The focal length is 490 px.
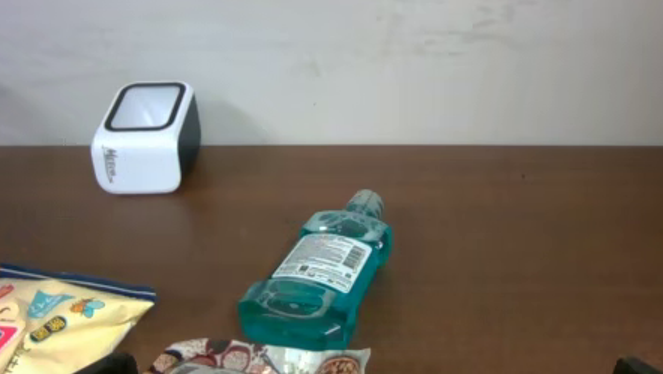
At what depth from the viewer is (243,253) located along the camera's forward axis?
436 millimetres

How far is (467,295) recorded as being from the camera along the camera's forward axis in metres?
0.37

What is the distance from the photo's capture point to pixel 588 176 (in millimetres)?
531

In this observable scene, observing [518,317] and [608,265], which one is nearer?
[518,317]

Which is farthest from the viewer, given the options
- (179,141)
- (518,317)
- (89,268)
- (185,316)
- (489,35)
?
(489,35)

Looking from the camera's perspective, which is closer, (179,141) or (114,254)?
(114,254)

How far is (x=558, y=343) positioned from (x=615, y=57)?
1.305 feet

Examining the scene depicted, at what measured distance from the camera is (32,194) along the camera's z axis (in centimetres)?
55.6

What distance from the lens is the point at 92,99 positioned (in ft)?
2.14

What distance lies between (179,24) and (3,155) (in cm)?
29.3

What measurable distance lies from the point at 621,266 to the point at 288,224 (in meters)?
0.30

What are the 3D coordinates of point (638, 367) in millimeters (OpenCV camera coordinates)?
(54, 32, 80)

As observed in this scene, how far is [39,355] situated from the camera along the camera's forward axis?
29.9cm

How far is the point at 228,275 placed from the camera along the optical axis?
1.339 ft

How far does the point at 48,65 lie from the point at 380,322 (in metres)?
0.54

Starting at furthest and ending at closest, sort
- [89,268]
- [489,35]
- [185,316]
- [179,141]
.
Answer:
1. [489,35]
2. [179,141]
3. [89,268]
4. [185,316]

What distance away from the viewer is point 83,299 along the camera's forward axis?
33.2 centimetres

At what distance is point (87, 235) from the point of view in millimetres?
477

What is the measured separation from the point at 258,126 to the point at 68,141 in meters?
0.26

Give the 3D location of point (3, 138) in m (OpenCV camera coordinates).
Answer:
(-0.439, -0.064, 0.693)

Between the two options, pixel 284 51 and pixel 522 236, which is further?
pixel 284 51

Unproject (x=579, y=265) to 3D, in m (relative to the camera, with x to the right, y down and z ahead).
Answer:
(0.209, 0.066, 0.390)

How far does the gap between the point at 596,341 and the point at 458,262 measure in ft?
0.41
